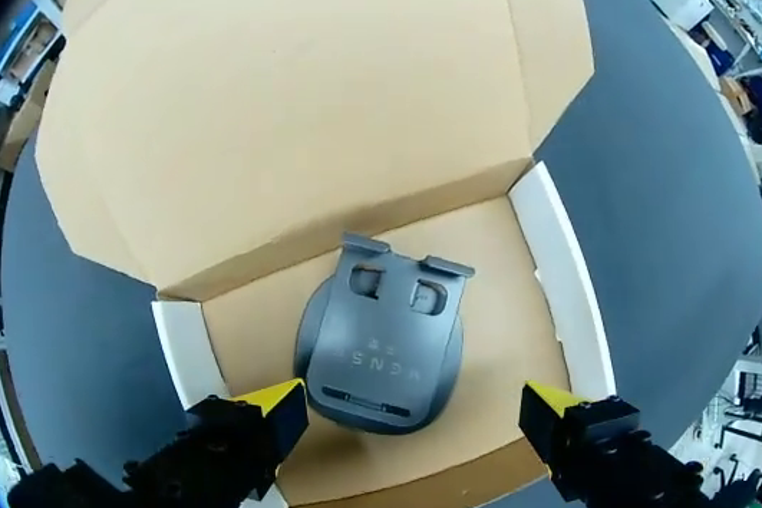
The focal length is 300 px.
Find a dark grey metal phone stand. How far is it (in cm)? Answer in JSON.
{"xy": [379, 347], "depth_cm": 12.5}
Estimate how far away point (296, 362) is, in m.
0.140
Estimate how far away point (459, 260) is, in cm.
15.2
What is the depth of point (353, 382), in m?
0.123
